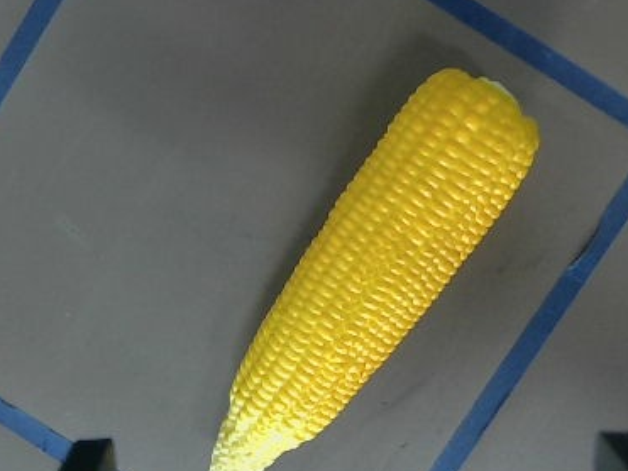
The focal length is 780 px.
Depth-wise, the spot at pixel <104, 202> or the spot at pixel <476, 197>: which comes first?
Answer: the spot at pixel <476, 197>
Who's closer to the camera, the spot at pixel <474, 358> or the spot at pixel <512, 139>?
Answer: the spot at pixel <512, 139>
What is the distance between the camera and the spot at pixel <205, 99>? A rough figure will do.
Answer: 309 millimetres
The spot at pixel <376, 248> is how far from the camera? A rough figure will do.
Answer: 273 millimetres
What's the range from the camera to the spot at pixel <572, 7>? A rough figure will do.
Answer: 303 millimetres
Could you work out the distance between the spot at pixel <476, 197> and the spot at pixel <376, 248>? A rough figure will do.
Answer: 38 millimetres
